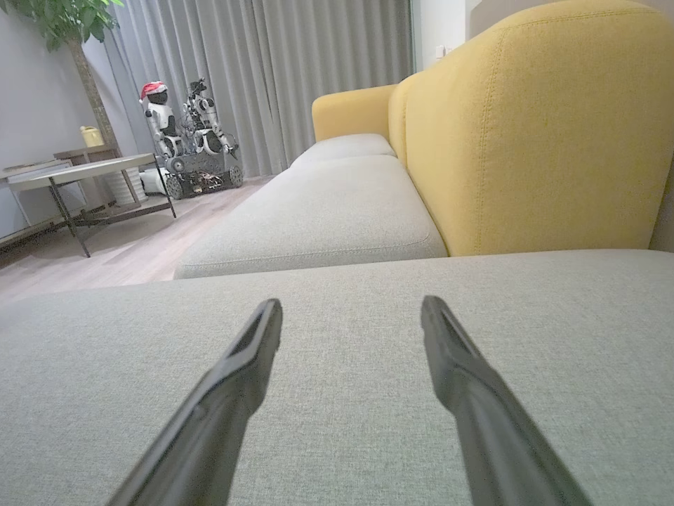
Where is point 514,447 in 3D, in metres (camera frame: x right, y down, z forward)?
(0.032, 0.035, 0.059)

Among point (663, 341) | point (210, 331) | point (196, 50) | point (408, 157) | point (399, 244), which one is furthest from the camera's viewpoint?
point (196, 50)

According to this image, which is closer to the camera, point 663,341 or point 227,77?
point 663,341

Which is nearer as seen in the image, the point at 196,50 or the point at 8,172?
the point at 8,172

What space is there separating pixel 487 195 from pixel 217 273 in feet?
1.658

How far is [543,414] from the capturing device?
0.692 ft

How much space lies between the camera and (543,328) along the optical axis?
0.288 m

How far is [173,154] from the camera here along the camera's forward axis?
3.513 meters

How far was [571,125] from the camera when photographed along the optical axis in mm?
476

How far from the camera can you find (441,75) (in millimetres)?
768

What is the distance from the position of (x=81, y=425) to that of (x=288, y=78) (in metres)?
3.765

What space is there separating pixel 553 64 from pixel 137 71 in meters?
4.199

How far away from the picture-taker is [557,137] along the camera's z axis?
19.06 inches

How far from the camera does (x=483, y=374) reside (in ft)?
0.247

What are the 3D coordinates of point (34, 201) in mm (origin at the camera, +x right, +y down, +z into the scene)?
(-1973, -336, 2275)

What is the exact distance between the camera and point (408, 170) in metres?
1.372

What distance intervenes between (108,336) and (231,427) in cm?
38.5

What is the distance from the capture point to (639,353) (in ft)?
0.812

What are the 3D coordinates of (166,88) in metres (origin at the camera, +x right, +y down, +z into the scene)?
(-1.629, -1.571, 3.446)

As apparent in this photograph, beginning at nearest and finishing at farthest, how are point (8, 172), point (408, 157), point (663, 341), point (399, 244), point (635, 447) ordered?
1. point (635, 447)
2. point (663, 341)
3. point (399, 244)
4. point (408, 157)
5. point (8, 172)

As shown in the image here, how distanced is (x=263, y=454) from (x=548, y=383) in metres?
0.202

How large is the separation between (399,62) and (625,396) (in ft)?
12.238
